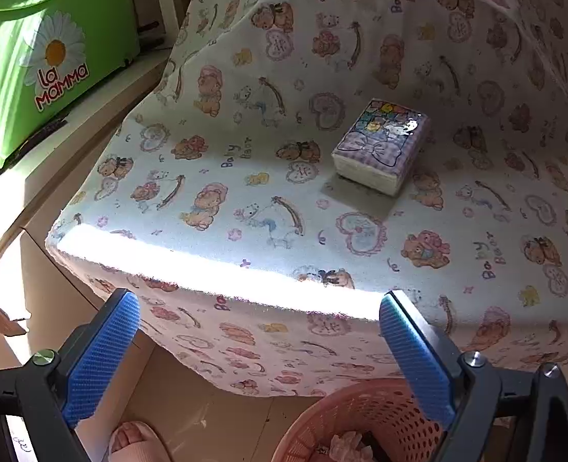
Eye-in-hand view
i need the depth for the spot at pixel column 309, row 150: 26.2cm.
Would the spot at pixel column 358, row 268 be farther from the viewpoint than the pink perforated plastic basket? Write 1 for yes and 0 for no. 0
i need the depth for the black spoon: This photo doesn't show any black spoon.
